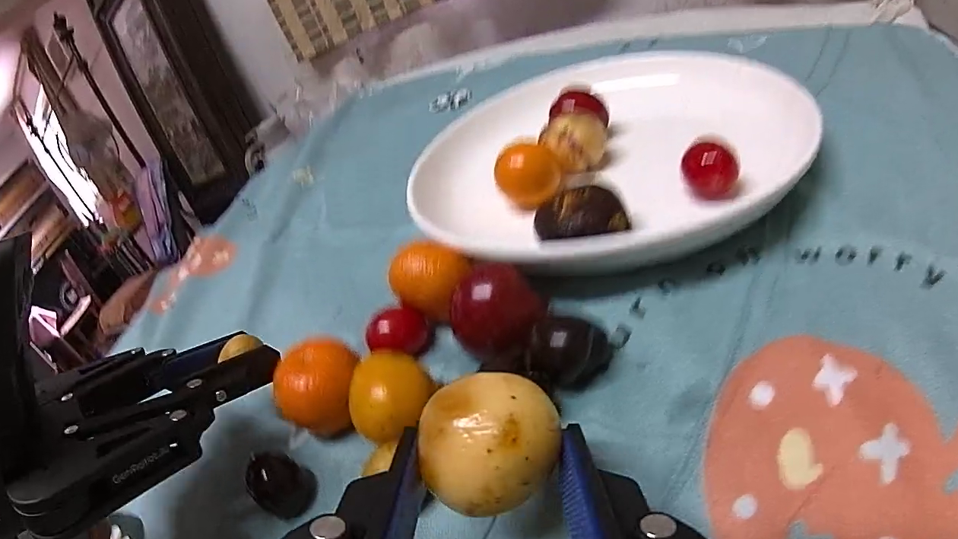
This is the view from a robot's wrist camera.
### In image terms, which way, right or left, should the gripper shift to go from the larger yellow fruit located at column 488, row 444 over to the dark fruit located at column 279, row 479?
left

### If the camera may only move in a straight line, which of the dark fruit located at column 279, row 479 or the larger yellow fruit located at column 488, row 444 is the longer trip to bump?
the dark fruit

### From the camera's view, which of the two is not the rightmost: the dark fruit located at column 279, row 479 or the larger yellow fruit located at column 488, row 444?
the dark fruit

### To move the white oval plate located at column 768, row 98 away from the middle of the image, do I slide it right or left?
right

